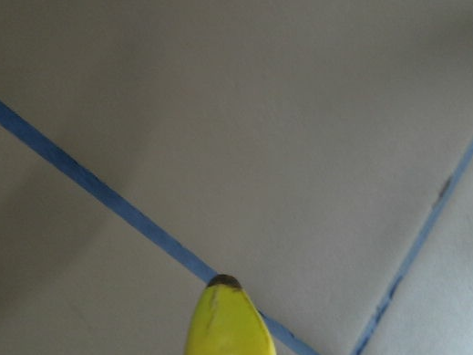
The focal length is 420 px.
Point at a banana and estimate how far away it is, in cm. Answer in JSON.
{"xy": [230, 352], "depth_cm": 13.6}
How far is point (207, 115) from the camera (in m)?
0.275
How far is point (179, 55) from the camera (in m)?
0.264
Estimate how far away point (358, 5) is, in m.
0.316
